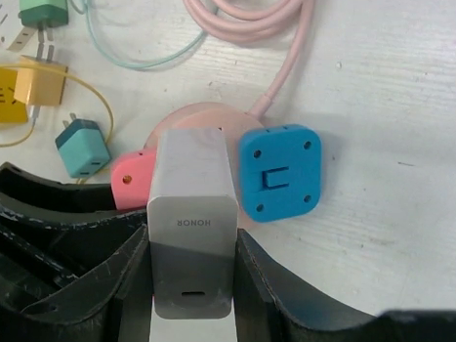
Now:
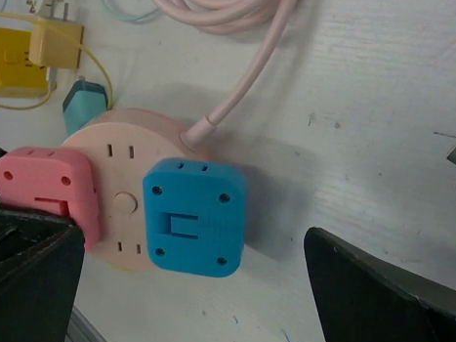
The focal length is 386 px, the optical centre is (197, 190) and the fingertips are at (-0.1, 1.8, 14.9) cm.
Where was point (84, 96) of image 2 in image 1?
[84, 133]
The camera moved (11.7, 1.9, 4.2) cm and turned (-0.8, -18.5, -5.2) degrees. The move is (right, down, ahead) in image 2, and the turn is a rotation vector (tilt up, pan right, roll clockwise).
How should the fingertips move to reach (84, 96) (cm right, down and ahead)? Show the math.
Same point in image 1: (84, 133)
Lens distortion: small
Without the rotation = (84, 133) rotated by (0.8, 18.5, 5.2) degrees = (217, 126)
Shift in x = 217 - 84 = 133 px
Pixels from centre = 217 - 197 = 20 px
Depth = (focal length * move right - pixels from centre * move ahead) / shift = (386 * 11.7 - 20 * 4.2) / 133 = (4516.2 - 84) / 133 = 4432.2 / 133 = 33.3 cm
Right of the camera = (x - centre x) * depth / focal length = (84 - 197) * 33.3 / 386 = -9.7 cm
Down from the camera = (y - centre y) * depth / focal length = (96 - 190) * 33.3 / 386 = -8.1 cm
Offset = (right, down, depth) - fingertips = (-9.7, -8.1, 33.3) - (-0.1, 1.8, 14.9) = (-9.6, -9.9, 18.4) cm
Between the fingers? no
